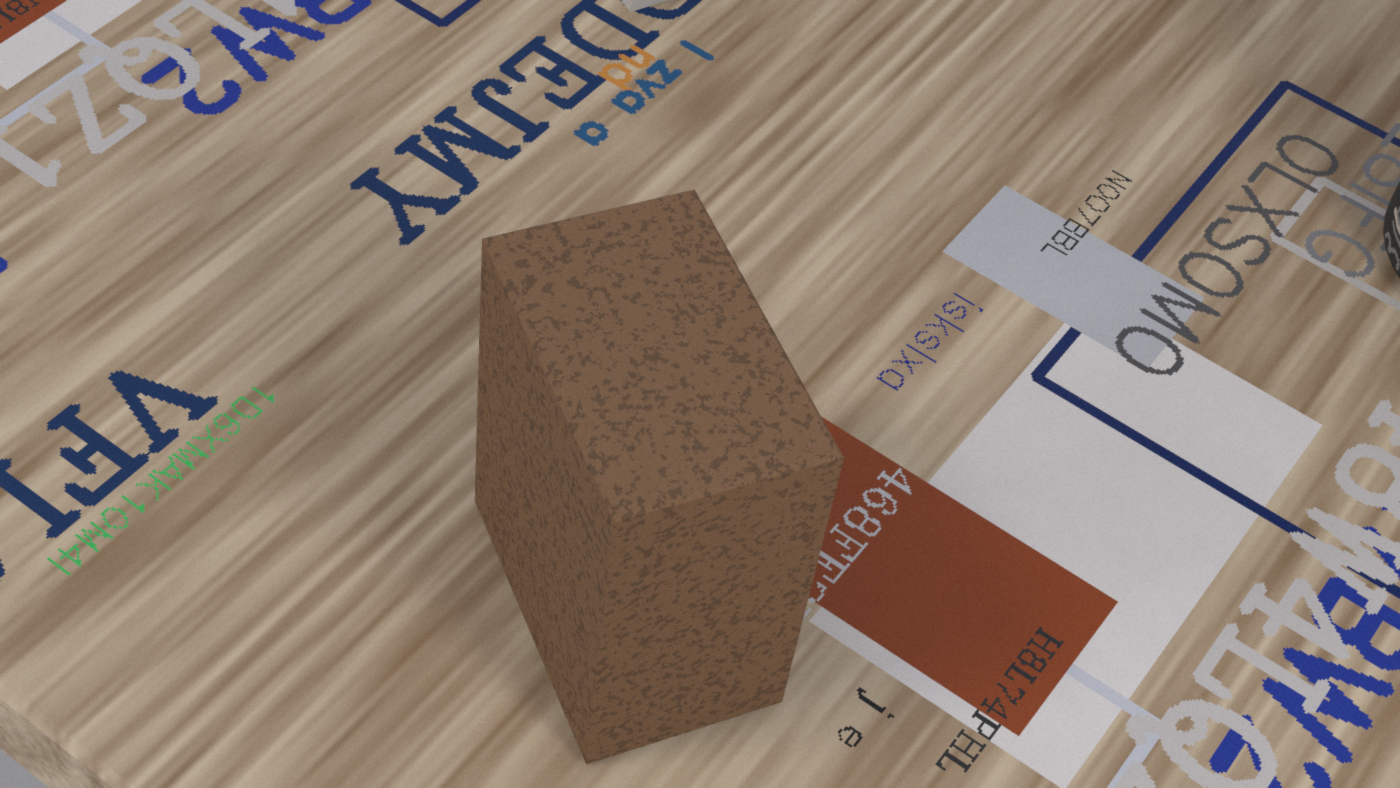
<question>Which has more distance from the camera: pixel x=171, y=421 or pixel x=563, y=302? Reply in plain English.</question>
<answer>I think pixel x=171, y=421.</answer>
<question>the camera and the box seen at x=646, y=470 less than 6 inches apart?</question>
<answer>no</answer>
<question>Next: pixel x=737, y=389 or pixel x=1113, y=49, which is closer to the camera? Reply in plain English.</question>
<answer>Pixel x=737, y=389 is nearer the lens.</answer>
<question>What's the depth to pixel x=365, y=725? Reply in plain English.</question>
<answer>About 15.9 inches.</answer>
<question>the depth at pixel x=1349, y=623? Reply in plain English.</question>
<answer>17.4 inches, roughly.</answer>
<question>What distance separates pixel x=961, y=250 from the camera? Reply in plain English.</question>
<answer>I'd estimate 19.7 inches.</answer>
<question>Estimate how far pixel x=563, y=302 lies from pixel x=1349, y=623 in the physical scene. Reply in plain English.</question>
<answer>Somewhere around 7.4 inches.</answer>
